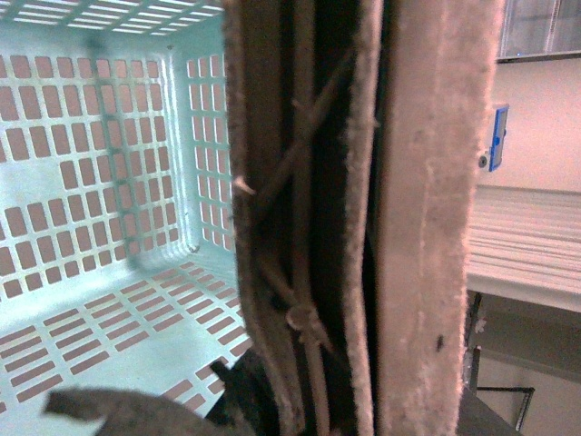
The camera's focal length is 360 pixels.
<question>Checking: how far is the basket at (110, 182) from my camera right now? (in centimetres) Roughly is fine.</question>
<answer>30 cm.</answer>
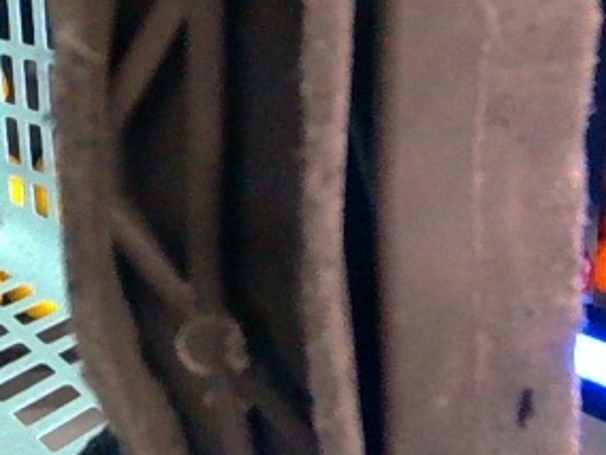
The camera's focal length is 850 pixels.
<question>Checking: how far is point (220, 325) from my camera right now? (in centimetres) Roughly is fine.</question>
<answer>8 cm.</answer>
